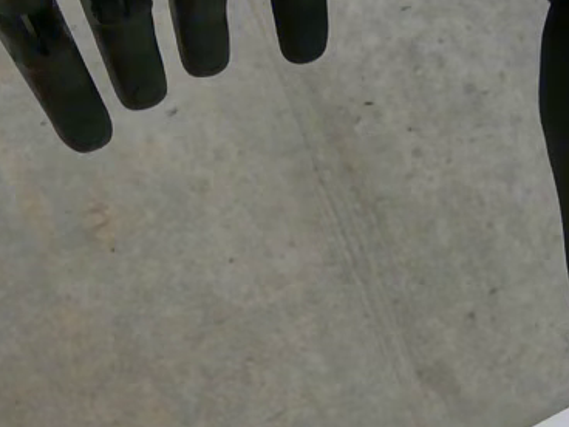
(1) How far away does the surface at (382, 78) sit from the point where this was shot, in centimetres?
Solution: 71.2
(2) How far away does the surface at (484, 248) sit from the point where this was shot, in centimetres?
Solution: 70.9
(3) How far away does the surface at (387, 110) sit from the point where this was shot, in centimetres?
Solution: 70.9
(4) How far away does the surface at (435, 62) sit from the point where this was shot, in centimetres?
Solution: 72.5
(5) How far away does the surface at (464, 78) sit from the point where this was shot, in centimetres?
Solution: 72.9
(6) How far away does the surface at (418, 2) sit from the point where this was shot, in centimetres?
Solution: 73.0
